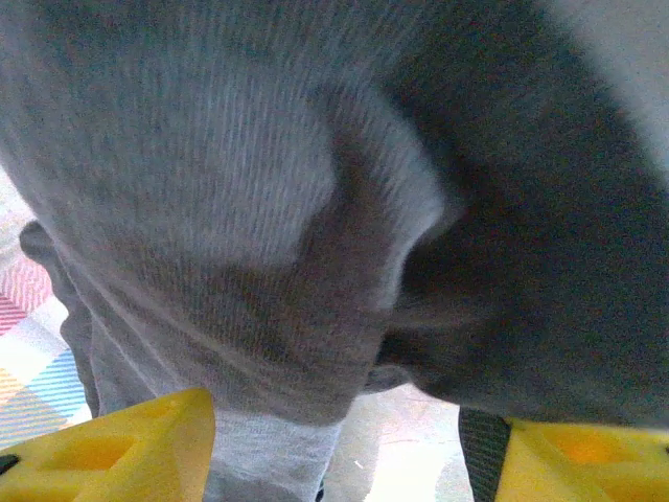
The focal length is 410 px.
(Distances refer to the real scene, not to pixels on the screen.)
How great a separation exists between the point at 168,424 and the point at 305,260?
0.125ft

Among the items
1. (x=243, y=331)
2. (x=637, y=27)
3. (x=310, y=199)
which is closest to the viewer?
(x=637, y=27)

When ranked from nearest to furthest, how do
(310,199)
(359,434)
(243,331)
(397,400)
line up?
(310,199), (243,331), (397,400), (359,434)

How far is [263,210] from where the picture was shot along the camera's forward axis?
0.064m

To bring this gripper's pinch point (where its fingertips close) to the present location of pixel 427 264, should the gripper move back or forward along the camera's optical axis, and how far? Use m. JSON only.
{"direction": "back", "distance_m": 0.026}

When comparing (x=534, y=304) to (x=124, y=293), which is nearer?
(x=534, y=304)

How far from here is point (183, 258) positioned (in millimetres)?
75

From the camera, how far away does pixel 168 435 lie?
0.229 ft

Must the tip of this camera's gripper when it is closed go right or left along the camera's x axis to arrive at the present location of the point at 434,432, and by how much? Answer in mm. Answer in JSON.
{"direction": "right", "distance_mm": 30}

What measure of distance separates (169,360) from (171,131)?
66 millimetres

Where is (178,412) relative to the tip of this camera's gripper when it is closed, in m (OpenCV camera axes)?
(-0.030, -0.005, -0.016)

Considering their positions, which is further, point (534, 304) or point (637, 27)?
point (534, 304)

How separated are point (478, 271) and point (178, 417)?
5.9cm

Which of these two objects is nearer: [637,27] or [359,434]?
[637,27]

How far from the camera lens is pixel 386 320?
7.3 cm

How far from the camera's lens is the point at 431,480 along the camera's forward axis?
0.155m

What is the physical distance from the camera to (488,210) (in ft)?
0.197

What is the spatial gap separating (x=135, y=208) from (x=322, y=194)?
0.035m

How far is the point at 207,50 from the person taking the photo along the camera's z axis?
2.07 inches

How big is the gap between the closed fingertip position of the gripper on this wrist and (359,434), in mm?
79

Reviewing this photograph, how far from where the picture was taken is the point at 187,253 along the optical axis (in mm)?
74

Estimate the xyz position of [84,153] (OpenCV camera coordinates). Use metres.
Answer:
(-0.042, -0.017, 0.069)

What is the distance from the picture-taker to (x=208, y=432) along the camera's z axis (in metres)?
0.090

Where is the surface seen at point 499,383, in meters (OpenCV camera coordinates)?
(0.029, 0.023, 0.070)

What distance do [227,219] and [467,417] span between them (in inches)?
2.56

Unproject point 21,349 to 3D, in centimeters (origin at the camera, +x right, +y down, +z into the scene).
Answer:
(-47.3, 15.0, 62.5)

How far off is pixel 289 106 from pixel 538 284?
0.148ft
